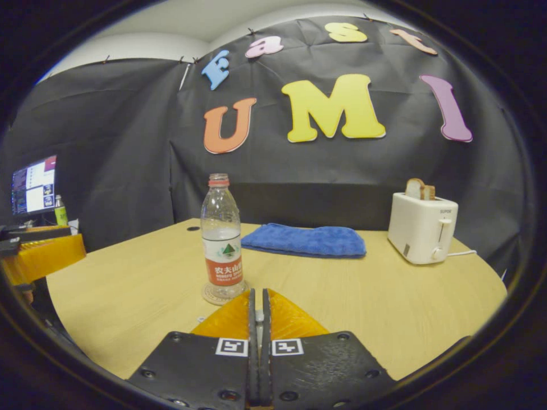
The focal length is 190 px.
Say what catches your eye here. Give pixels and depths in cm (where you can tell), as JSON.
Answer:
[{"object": "blue towel", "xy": [305, 240], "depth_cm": 47.2}, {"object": "bottle", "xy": [222, 239], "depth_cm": 22.0}, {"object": "white toaster", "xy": [421, 228]}, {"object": "monitor", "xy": [33, 185]}]

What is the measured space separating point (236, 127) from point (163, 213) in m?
0.644

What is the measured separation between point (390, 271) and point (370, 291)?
94 millimetres

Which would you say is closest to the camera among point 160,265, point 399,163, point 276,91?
point 160,265

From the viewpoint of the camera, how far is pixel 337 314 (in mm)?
208

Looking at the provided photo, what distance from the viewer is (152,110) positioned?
71.7 cm

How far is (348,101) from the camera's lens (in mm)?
494

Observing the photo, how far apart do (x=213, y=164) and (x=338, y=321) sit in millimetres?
801

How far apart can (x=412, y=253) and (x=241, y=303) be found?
38.7cm

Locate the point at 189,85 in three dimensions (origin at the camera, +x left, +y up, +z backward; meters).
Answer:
(0.517, 0.885, -0.826)

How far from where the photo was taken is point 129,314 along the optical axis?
16.2 centimetres

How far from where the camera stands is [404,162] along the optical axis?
0.442 metres

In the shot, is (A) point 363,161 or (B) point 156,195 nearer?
(A) point 363,161

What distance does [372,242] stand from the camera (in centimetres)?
46.8

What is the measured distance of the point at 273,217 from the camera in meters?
0.702

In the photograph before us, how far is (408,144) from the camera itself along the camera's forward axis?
0.420m

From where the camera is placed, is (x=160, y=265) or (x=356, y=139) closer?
(x=160, y=265)

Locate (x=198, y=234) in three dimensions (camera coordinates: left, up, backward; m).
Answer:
(0.268, -0.121, -0.602)
